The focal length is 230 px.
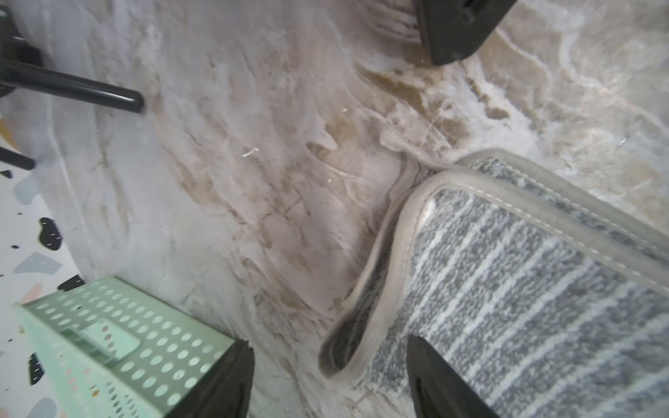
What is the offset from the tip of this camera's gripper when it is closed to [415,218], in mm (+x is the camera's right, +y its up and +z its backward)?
(45, 50, -29)

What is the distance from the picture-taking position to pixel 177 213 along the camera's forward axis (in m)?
0.216

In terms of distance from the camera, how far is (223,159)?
176 mm

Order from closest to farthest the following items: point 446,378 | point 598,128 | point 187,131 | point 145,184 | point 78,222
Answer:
1. point 446,378
2. point 598,128
3. point 187,131
4. point 145,184
5. point 78,222

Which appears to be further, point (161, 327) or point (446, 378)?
point (161, 327)

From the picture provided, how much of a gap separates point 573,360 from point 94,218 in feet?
1.434

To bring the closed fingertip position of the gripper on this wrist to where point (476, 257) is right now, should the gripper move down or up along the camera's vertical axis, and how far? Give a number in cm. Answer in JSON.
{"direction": "up", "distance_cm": 3.0}

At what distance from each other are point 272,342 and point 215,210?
0.410 ft

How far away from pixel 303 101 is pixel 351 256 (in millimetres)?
96

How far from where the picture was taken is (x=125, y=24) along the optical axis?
0.174 m

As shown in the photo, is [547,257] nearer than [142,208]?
Yes

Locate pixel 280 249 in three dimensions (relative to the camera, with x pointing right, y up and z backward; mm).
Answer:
(-39, -24, -181)

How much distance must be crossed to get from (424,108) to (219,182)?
0.153 m

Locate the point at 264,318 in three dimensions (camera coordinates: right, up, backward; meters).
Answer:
(-0.060, -0.087, -0.213)

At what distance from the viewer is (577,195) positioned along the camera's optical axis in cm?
10.3

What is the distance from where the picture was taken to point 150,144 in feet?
0.665

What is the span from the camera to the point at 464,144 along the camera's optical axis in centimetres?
11.4

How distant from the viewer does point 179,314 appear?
26.4cm

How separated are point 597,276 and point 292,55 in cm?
18.3

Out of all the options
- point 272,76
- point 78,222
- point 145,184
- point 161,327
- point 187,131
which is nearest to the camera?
point 272,76

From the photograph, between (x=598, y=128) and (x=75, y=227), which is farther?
(x=75, y=227)

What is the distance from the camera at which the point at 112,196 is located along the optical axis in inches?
9.80

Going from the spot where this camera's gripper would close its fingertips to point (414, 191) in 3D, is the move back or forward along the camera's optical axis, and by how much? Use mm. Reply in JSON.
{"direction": "forward", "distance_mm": 29}

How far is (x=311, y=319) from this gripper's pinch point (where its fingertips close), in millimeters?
100

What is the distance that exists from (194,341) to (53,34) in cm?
29.2

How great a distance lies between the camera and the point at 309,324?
19.3 cm

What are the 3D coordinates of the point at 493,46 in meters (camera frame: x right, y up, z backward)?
(0.070, 0.068, -0.100)
